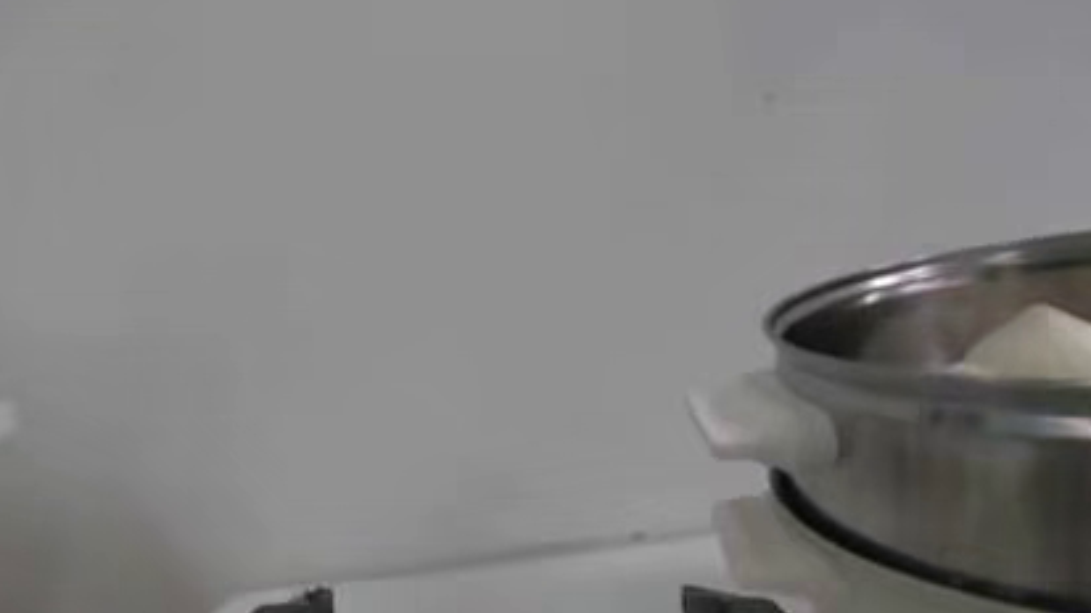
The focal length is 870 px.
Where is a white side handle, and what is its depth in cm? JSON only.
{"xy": [764, 426], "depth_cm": 33.0}
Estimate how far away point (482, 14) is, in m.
0.617
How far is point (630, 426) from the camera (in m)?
0.687
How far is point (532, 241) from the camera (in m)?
0.656
